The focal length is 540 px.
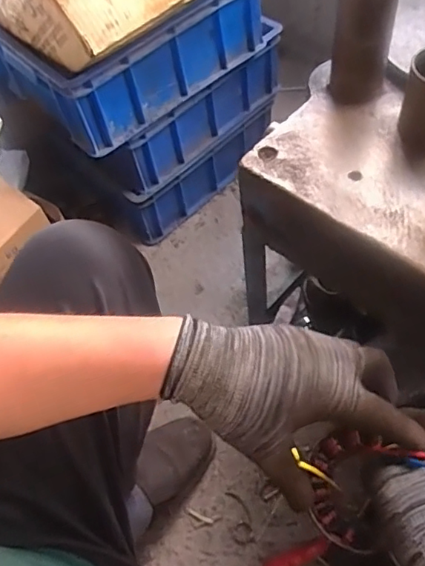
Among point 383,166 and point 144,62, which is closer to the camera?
point 383,166

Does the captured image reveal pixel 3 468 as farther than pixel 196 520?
No

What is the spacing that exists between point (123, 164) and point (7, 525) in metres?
0.763

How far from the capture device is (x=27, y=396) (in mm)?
381

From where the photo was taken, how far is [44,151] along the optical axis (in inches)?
43.04

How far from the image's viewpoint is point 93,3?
0.659m

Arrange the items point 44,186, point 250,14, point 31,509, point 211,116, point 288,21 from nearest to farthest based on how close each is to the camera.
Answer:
point 31,509
point 250,14
point 211,116
point 44,186
point 288,21

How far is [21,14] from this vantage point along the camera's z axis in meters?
0.725

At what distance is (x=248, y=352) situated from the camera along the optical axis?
0.376 m

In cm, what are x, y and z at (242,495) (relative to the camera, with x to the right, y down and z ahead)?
(4.6, 32.2, 83.2)

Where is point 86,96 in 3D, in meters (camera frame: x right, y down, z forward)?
(-0.179, -0.265, 0.754)

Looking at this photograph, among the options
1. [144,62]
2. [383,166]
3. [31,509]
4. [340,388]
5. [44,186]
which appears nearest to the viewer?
[340,388]

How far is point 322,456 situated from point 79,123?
23.55 inches

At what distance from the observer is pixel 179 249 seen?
3.586ft

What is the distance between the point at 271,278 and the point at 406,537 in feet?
2.313

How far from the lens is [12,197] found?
84.7 cm

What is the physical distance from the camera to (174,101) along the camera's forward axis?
885 mm

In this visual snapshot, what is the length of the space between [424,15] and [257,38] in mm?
331

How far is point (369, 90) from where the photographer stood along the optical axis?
0.610 metres

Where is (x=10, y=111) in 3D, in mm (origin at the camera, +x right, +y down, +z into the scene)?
(-398, -339, 1056)

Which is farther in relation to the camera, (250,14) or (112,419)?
(250,14)

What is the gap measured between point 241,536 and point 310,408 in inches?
20.67

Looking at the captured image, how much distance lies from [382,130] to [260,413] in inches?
15.25
